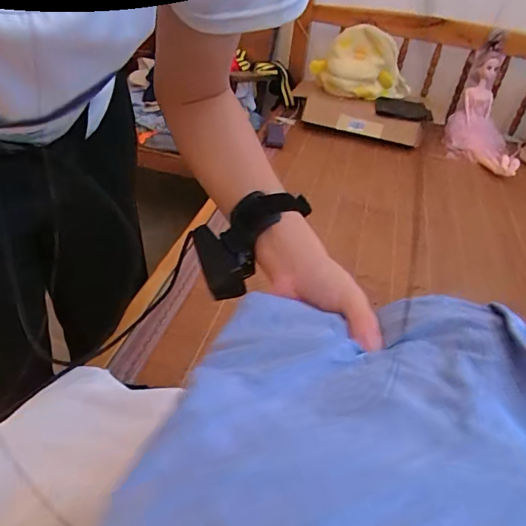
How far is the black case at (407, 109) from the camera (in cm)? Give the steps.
Edge pixels: (374, 105), (432, 114)
Real size: about 17.9 cm
Size in the image = sqrt((432 - 374)^2 + (114 - 105)^2) = 59 px
Focal length: about 450 px
Depth = focal length * real size / size in the image = 450 * 17.9 / 59 = 136.5 cm
